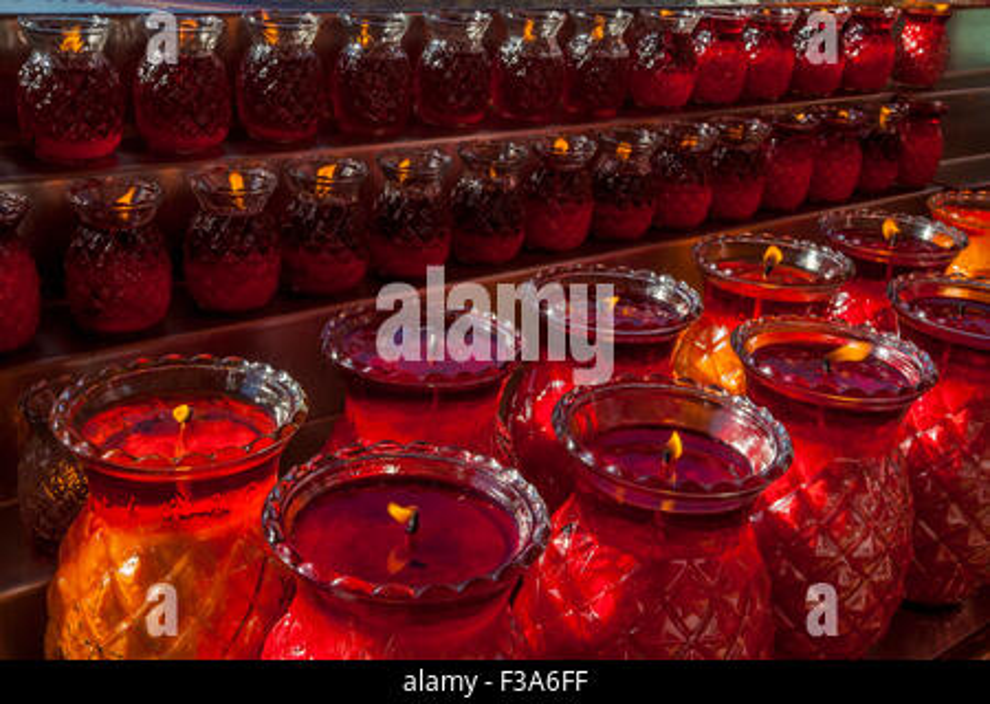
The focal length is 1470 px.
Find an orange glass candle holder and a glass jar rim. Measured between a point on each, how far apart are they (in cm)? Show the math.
Orange glass candle holder: at (172, 509), depth ~ 58.2 cm
Glass jar rim: at (392, 467), depth ~ 60.6 cm
Offset in the image plane ~ 8.7 cm
Depth offset = 60.6 - 58.2 = 2.4 cm
Straight-line distance = sqrt(offset in the image plane**2 + depth offset**2) = sqrt(8.7**2 + 2.4**2) = 9.0 cm
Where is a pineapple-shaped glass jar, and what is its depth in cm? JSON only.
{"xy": [47, 469], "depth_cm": 79.1}
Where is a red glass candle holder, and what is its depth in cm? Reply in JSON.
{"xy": [834, 476], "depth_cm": 69.8}
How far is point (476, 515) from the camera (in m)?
0.590
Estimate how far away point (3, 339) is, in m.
0.815
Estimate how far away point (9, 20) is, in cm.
89.6
